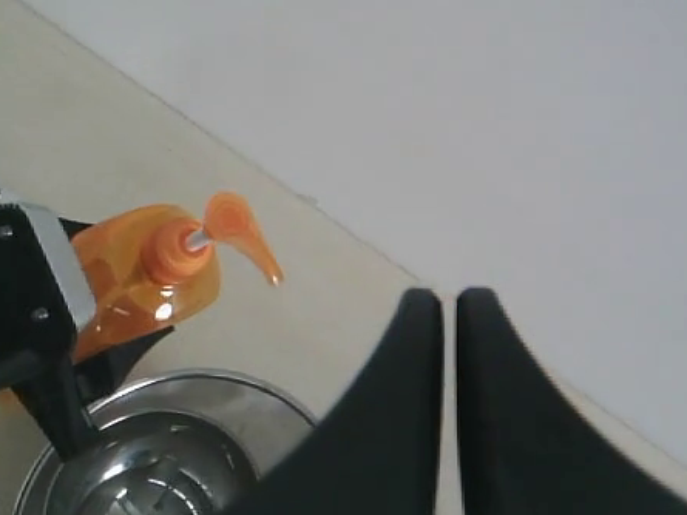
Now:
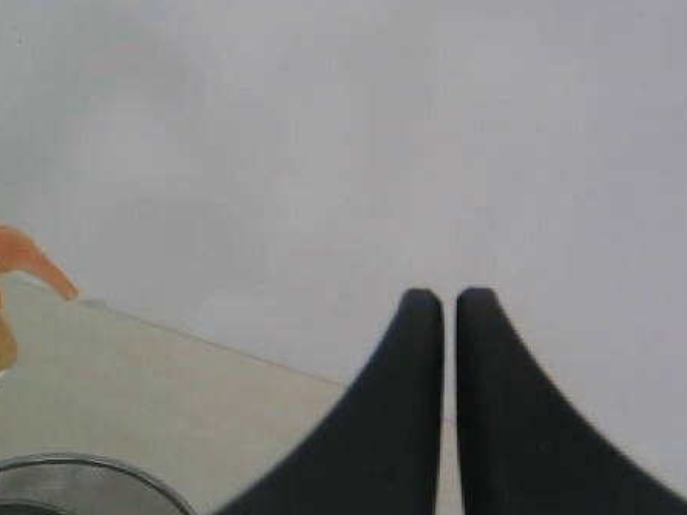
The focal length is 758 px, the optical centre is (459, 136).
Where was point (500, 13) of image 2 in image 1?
out of view
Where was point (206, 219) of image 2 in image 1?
[427, 159]
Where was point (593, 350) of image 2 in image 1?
out of view
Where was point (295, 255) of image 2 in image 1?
[507, 219]
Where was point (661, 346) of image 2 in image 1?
out of view
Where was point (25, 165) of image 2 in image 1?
[274, 62]
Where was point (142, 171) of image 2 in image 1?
[377, 97]
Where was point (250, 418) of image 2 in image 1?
hidden
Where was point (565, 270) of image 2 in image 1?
out of view
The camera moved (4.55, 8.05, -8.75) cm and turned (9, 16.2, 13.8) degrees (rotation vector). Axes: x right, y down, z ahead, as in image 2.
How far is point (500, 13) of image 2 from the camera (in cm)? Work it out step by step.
Same point in image 1: out of view, so can't triangulate
Depth ≈ 67.4 cm
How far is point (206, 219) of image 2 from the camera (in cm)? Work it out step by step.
Same point in image 1: (427, 159)
Lens distortion: small
With the camera's turn undone = (427, 159) rotated by (-9, -16.2, -13.8) degrees = (225, 319)
Disparity in y = 319 - 219 = 100 px
Pixels from centre = 319 - 136 = 183 px
Depth = (focal length × move down - pixels from centre × move ahead) / disparity = (758 × 8.05 - 183 × (-8.75)) / 100 = (6101.9 - (-1601.25)) / 100 = 7703.15 / 100 = 77.0 cm
